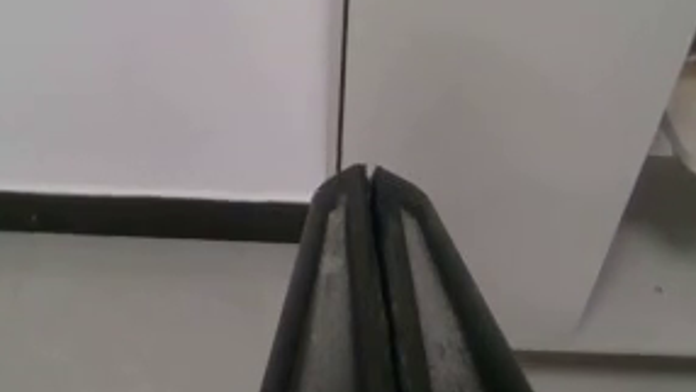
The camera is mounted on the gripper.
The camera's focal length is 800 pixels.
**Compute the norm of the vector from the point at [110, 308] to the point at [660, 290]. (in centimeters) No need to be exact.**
59 cm.

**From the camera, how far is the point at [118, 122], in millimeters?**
860 mm.

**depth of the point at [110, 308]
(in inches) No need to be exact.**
35 in.

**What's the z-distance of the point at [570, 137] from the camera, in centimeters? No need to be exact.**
56 cm.

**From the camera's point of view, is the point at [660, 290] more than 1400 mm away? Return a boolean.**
False

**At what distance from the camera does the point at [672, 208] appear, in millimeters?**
875 mm.

